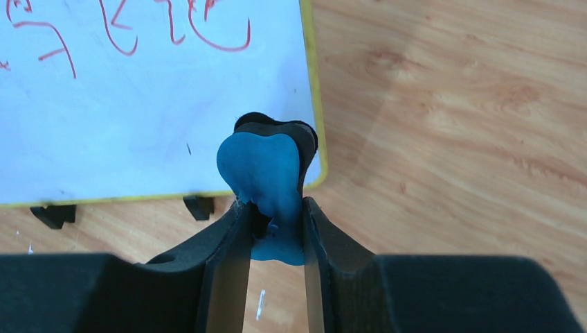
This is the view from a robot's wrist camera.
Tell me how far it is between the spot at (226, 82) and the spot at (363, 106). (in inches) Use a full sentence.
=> Taking depth into account, the spot at (226, 82) and the spot at (363, 106) are 5.6 inches apart.
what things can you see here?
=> a whiteboard with red writing, a blue and black thing between the gripper's fingers, and a couple of small black pieces by the board's edge.
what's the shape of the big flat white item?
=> it looks rectangular, with a rounded corner.
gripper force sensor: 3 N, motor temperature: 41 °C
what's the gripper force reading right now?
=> 3 N
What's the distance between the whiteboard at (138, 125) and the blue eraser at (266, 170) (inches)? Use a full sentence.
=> The real-world distance between the whiteboard at (138, 125) and the blue eraser at (266, 170) is approximately 5.9 inches.
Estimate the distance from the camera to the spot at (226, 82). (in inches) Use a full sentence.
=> From the lens, the spot at (226, 82) is about 7.6 inches away.
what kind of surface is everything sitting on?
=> a light brown wood-grain surface
